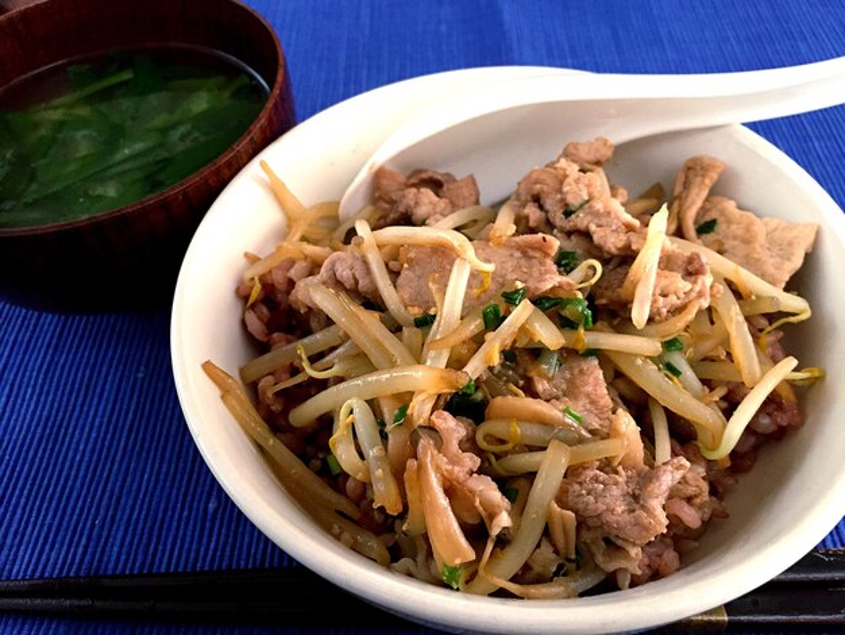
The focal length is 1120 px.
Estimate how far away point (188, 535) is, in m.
0.282
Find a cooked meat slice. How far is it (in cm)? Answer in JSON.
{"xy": [479, 289], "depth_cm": 25.9}
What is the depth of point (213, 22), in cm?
33.5
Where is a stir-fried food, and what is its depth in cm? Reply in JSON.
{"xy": [523, 370], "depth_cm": 25.7}
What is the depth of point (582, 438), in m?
0.247
